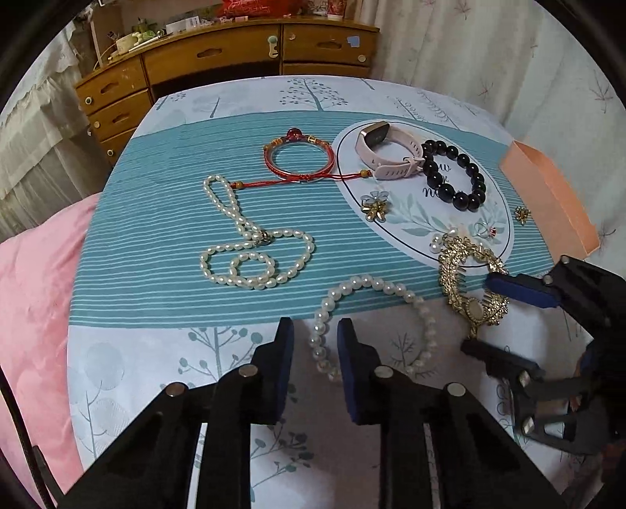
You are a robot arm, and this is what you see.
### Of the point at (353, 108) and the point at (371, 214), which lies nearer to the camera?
The point at (371, 214) is closer to the camera.

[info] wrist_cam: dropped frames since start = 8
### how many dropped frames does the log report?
8 frames

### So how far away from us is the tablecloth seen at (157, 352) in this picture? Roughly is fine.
About 11 cm.

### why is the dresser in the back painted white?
it isn't white, it's brown wood.

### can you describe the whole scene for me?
a table with a blue and white tree-patterned cover holds some jewelry, including pearl strands, a red bracelet, a black beaded bracelet and a gold piece, plus a pink watch-like band and an open orange box. black gripper jaws reach in from the bottom and the right. behind the table there's a wooden dresser and pale curtains, with pink fabric off to the left.

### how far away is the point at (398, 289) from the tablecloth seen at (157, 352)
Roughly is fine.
Somewhere around 15 cm.

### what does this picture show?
black grippers reaching over a table with bracelets, pearls and other jewelry laid out on it.

